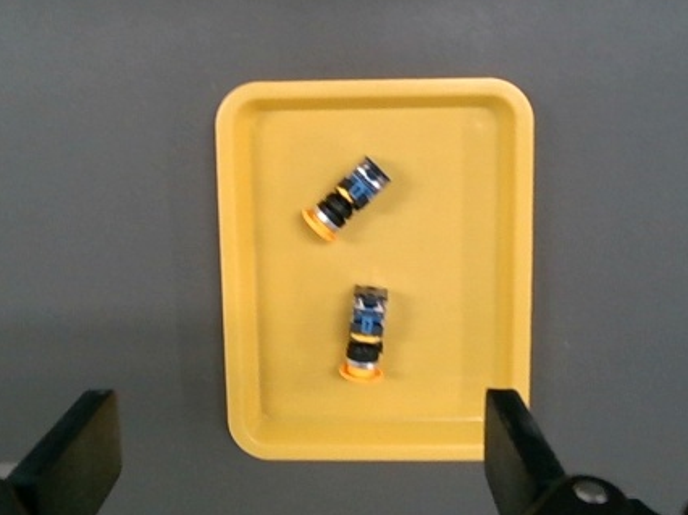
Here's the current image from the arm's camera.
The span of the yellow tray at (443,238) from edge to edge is 27 cm.
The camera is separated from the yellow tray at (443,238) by 56 cm.
